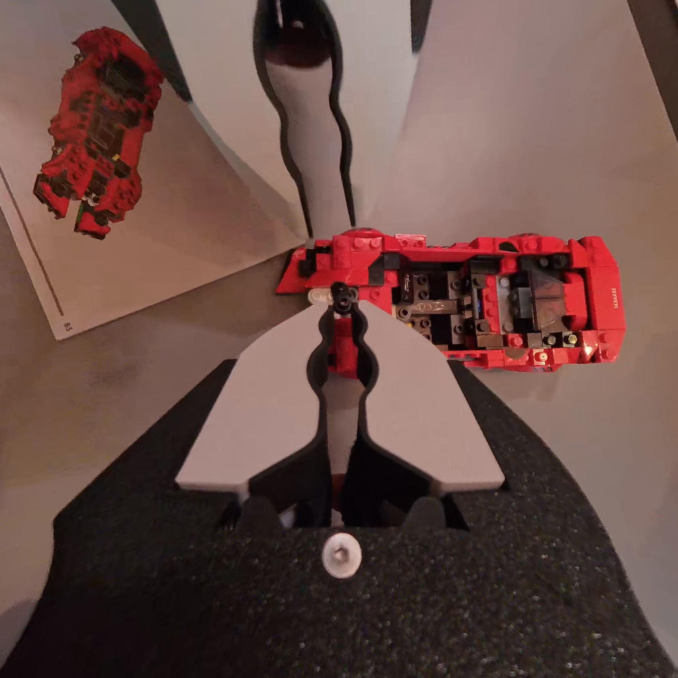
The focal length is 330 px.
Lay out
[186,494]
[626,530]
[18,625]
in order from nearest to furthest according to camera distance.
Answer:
[186,494]
[18,625]
[626,530]

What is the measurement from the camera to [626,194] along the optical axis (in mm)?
204

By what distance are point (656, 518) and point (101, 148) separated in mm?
363

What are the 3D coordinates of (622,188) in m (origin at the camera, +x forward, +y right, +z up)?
(0.204, 0.182, 0.097)

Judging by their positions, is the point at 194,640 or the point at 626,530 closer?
the point at 194,640

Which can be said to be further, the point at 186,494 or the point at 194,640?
the point at 186,494

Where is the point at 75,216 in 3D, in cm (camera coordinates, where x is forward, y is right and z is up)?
(16.4, -12.9, 6.0)

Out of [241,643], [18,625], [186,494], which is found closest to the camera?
[241,643]

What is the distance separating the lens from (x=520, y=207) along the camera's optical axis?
194 mm

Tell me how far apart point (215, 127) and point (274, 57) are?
51 mm

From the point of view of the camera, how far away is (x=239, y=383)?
0.286ft

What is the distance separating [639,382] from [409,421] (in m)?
0.202

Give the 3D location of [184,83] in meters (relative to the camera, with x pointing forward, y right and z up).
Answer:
(0.093, -0.044, 0.073)

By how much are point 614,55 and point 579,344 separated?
8.34 inches

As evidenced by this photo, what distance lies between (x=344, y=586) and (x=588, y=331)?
168 millimetres

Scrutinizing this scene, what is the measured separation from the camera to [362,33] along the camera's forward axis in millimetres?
89

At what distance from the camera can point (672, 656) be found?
0.183 meters

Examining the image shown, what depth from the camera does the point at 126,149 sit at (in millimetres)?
169

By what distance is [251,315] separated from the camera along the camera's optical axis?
0.171 m

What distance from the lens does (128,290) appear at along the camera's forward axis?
0.540ft

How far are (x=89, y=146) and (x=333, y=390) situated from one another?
17.5cm

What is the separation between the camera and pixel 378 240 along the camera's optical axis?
0.156m

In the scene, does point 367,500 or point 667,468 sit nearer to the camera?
point 367,500
